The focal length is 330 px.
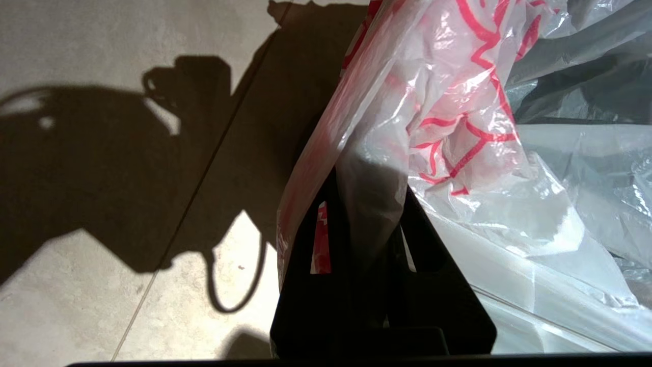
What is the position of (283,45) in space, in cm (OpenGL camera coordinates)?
(-4.0, 15.4, -36.3)

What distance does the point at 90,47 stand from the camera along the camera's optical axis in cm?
32.0

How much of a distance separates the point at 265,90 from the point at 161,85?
0.104m

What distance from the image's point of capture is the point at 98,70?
32.2cm

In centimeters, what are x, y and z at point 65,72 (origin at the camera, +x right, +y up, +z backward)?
(-24.1, 10.9, -31.6)

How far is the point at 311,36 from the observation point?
36.9 centimetres

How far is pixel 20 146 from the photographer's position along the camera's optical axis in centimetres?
31.1

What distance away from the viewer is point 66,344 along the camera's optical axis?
329 mm

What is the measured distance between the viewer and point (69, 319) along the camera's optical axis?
329 millimetres

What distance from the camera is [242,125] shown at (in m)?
0.357

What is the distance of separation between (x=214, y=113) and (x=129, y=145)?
88mm

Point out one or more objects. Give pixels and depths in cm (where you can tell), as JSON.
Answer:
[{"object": "tiled floor", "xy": [66, 285], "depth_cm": 32.6}, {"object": "new bag", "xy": [458, 111]}]

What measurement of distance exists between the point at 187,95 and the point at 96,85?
8.2 centimetres

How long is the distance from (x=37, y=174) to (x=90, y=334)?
0.166 metres

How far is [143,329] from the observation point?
1.133 ft
